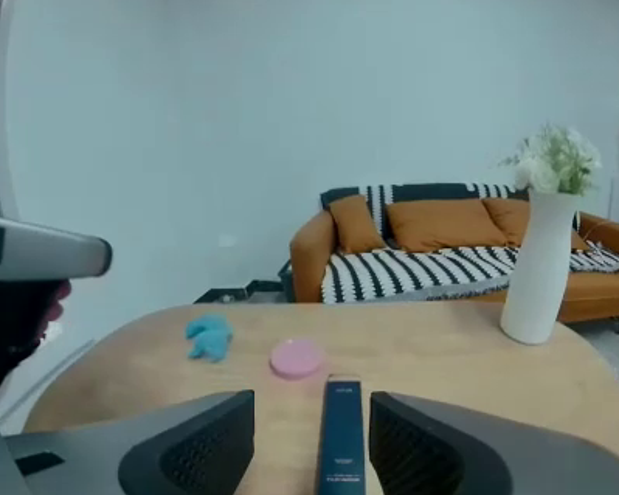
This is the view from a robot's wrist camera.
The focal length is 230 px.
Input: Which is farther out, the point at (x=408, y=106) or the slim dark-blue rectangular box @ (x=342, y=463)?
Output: point at (x=408, y=106)
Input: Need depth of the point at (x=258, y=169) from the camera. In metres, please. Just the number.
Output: 1.342
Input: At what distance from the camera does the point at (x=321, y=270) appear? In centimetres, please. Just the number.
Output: 81.4
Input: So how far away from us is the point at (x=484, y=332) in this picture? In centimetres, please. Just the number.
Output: 31.8
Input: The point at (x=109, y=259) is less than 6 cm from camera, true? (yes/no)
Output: No
